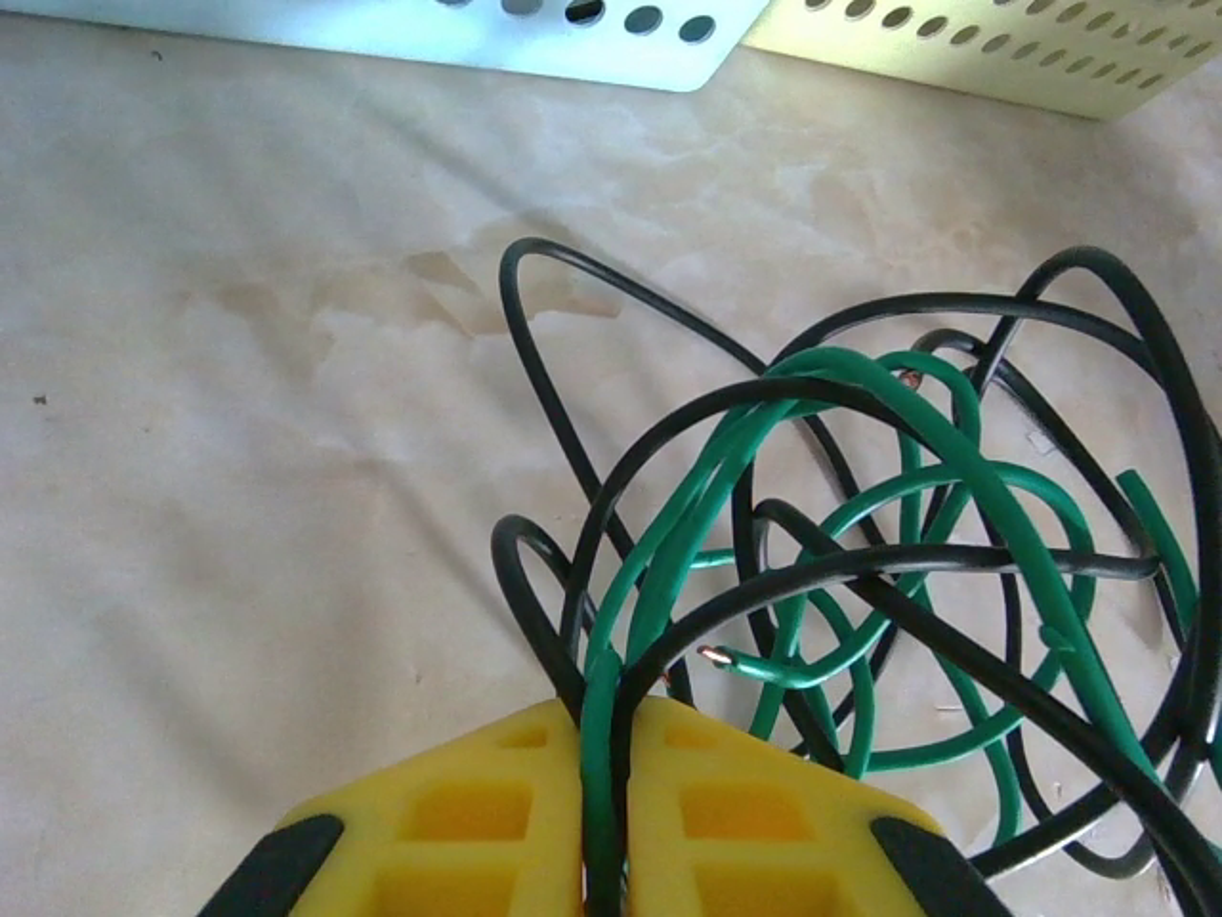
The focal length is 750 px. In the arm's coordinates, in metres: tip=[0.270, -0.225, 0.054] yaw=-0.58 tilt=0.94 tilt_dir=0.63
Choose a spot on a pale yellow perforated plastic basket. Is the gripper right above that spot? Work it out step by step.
Pale yellow perforated plastic basket: at (1083, 58)
Where the gripper would land: (499, 749)
Gap right in the image ≈ 0.181 m
Gap up in the image ≈ 0.220 m
Image right, in the arm's axes = (cos(yaw), sin(yaw)) = (cos(-0.58), sin(-0.58)) = (0.836, -0.548)
Image up, in the arm's axes = (-sin(yaw), cos(yaw)) = (0.548, 0.836)
Move = gap right × image right + gap up × image up = 0.181 × (0.836, -0.548) + 0.220 × (0.548, 0.836) = (0.272, 0.085) m
New position = tip + move = (0.270, -0.225) + (0.272, 0.085) = (0.542, -0.140) m
Distance to move = √(0.272² + 0.085²) = 0.285 m
Lined up (within 0.02 m)? 0.285 ≥ 0.02, so no
